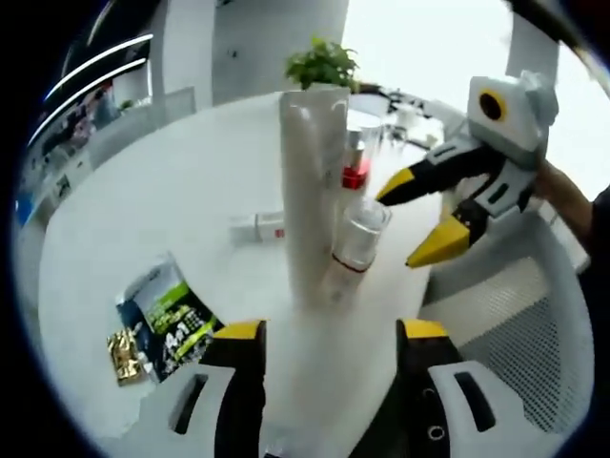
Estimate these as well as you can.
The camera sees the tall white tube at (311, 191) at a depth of 9.2 cm.
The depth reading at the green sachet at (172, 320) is 15.8 cm.
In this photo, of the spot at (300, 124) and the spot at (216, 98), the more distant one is the spot at (216, 98).
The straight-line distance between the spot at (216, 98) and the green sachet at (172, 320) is 335.9 cm.
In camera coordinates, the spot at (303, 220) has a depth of 10.5 cm.
